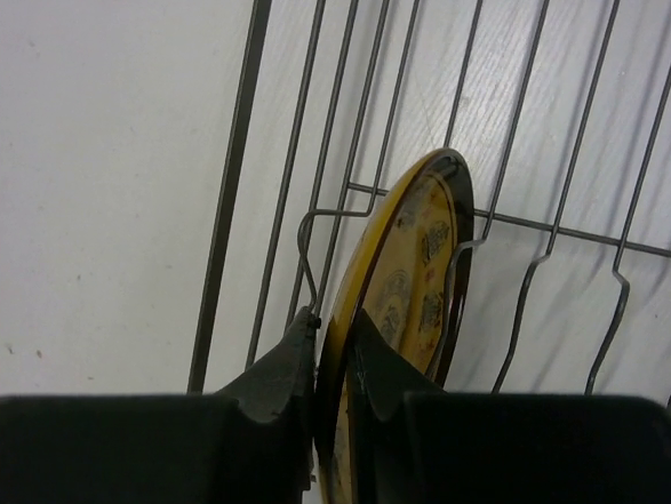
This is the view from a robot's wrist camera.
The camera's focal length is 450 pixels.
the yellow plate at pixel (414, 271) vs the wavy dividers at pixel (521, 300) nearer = The yellow plate
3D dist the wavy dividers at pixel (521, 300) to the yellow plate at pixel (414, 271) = 79 mm
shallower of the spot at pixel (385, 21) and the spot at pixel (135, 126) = The spot at pixel (385, 21)
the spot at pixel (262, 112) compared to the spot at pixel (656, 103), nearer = The spot at pixel (656, 103)
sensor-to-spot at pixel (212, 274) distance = 286 mm
